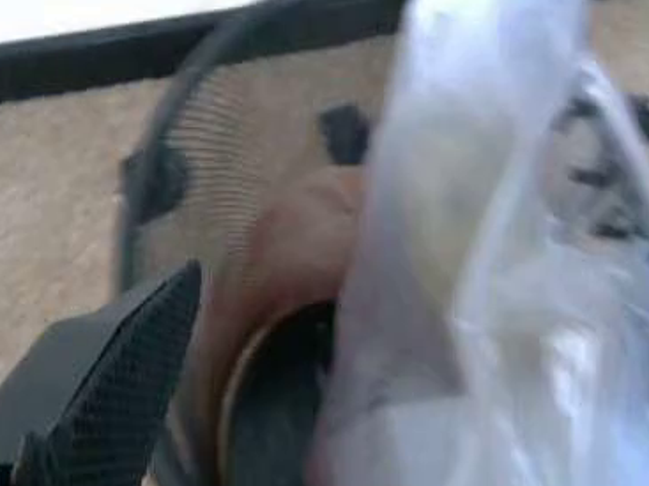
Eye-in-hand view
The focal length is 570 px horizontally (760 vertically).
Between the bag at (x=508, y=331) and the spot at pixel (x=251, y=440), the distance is 29.8 cm.
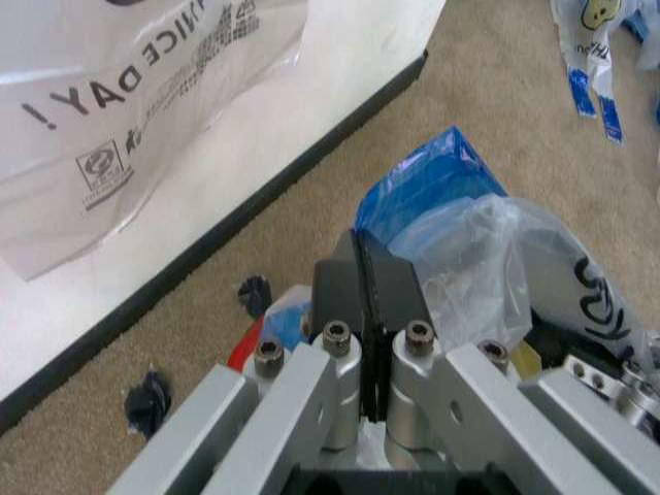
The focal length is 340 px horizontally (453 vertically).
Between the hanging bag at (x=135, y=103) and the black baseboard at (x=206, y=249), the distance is 30.8 cm.
